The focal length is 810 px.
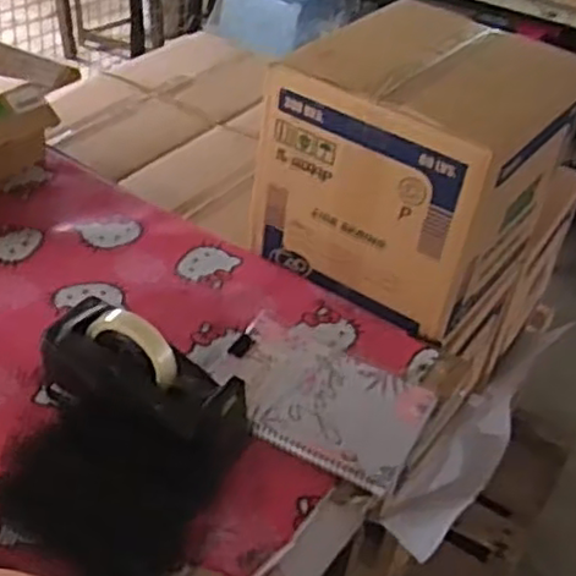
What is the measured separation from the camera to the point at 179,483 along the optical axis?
707 mm

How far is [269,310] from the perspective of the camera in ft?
3.15

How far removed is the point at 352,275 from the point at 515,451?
0.83 m

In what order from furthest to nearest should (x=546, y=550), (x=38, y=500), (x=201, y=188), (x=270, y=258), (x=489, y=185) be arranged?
(x=546, y=550), (x=201, y=188), (x=270, y=258), (x=489, y=185), (x=38, y=500)

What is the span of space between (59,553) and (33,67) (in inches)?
62.02

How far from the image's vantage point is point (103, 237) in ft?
3.38

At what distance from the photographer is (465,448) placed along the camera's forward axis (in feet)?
3.99

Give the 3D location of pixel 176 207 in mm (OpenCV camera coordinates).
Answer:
(-163, -118, 1174)

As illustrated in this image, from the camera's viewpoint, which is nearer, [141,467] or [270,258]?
[141,467]

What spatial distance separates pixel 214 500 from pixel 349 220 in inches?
14.15

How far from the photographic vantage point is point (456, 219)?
845 millimetres

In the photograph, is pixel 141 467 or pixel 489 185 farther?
pixel 489 185

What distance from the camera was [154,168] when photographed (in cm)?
122.8

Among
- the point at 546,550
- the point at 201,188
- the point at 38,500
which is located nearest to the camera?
the point at 38,500

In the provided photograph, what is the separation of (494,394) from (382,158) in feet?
1.93

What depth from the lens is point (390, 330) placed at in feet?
3.11

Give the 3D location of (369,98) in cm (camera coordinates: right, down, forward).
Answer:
(8.6, -19.9, 85.2)

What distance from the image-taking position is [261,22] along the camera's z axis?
7.809 ft

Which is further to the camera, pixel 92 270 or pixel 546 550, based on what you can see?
pixel 546 550

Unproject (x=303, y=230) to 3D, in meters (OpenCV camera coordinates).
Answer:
(0.019, -0.070, 0.978)

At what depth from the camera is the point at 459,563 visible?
4.526ft

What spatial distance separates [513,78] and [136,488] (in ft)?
1.91

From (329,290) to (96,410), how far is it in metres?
0.37
